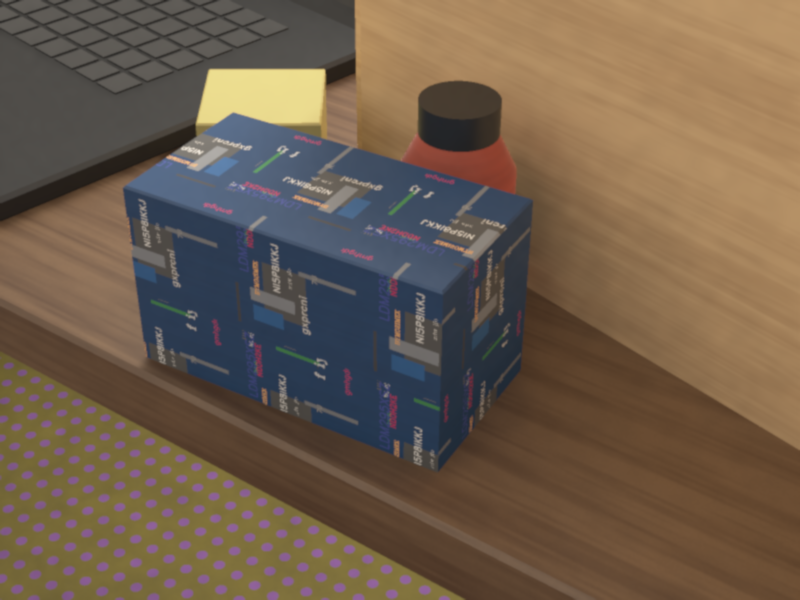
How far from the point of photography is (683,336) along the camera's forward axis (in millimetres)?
479

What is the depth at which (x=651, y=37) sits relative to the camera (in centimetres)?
43.5

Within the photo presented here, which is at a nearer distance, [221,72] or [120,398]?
[120,398]

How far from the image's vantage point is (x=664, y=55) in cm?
43.4

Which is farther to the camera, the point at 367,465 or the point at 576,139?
the point at 576,139

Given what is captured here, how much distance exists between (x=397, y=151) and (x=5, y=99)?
0.21m

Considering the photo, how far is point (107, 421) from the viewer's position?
1735 millimetres

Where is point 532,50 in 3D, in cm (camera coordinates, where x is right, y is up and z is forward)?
(4.8, 9.1, 48.0)

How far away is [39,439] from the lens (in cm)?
170.6

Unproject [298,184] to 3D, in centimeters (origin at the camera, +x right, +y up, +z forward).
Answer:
(-3.5, 4.0, 45.4)

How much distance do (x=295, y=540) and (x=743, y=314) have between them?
117.0 centimetres

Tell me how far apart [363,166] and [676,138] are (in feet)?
0.35

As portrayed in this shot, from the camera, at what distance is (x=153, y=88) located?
2.140 ft

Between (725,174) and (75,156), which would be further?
(75,156)

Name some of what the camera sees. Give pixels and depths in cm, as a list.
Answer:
- box [332,283]: 42.5 cm

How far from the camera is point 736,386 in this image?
0.47 meters

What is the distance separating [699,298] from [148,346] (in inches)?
7.94

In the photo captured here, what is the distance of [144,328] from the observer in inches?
19.20
